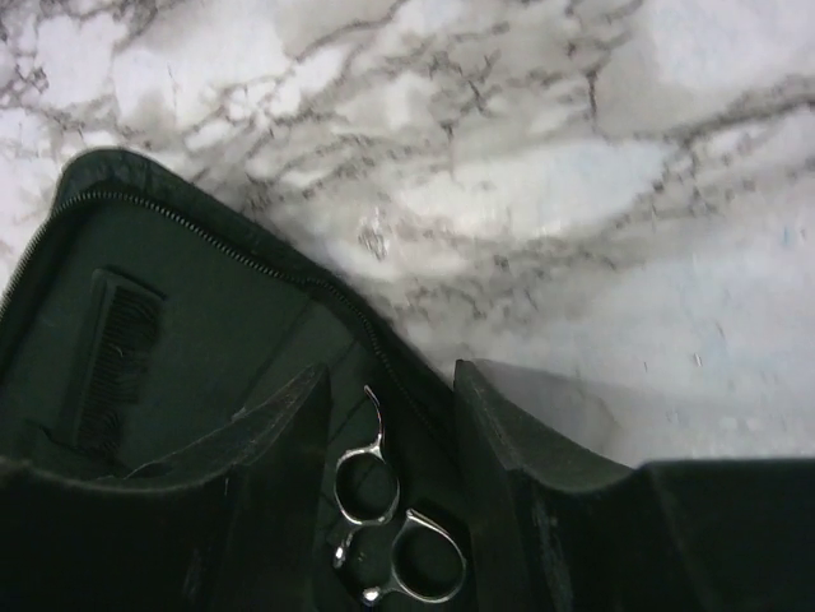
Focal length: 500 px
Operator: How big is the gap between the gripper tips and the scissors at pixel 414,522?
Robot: About 4.7 cm.
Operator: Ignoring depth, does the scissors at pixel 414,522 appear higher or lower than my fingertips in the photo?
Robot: Lower.
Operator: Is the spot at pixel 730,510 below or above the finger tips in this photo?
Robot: Below.
